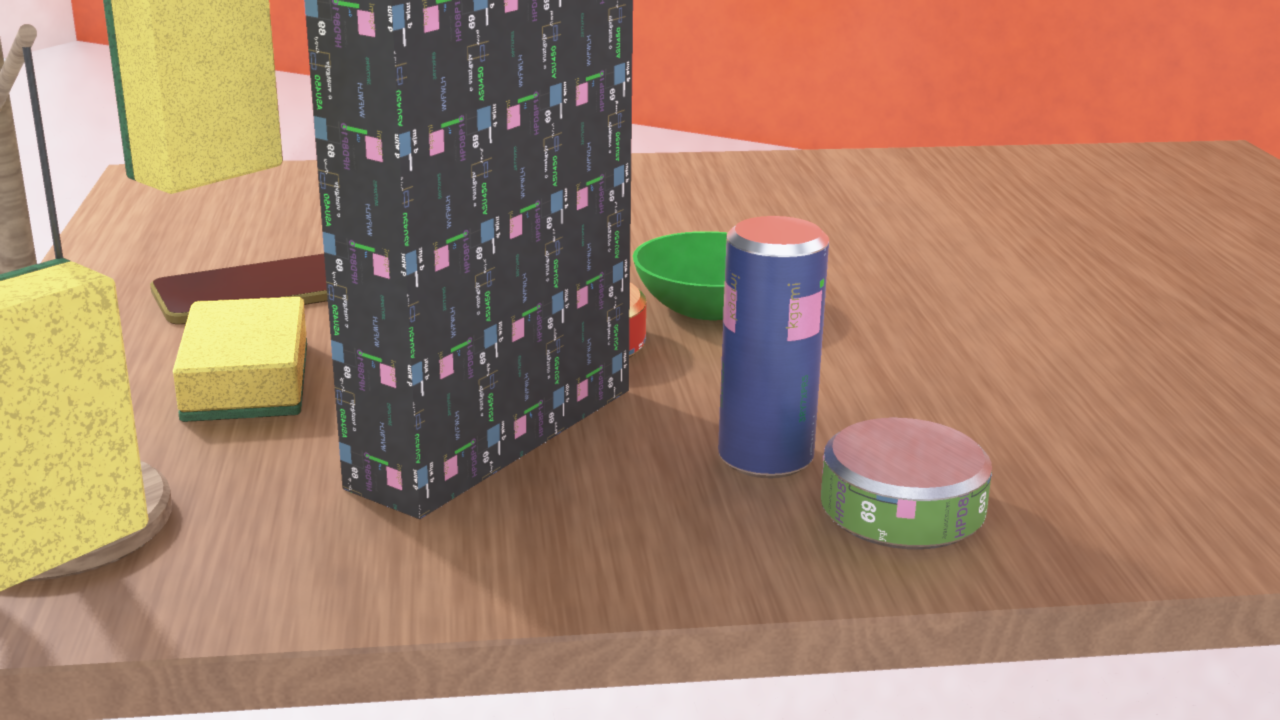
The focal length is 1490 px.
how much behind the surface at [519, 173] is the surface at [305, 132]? Around 3.280 metres, I think.
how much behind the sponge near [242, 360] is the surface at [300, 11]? Around 3.697 metres, I think.
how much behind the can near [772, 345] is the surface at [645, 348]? Around 0.193 metres, I think.
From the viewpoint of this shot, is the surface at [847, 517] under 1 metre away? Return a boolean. True
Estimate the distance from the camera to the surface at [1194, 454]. It's roughly 0.837 metres from the lens.
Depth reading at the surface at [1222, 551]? 0.742 metres or so.
